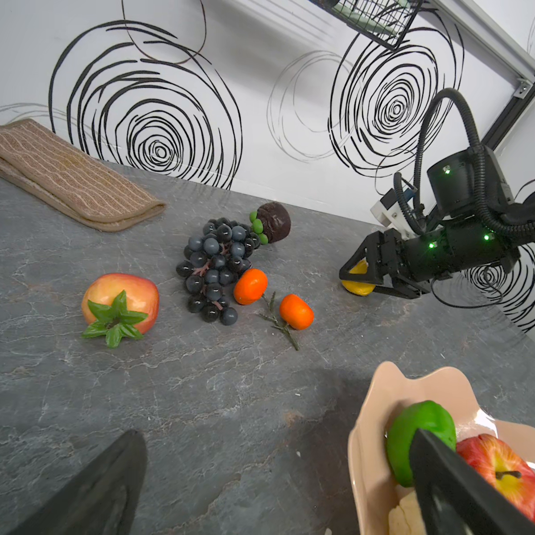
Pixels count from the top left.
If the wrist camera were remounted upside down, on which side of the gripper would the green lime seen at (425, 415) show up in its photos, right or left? Left.
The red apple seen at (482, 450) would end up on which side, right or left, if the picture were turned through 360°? Right.
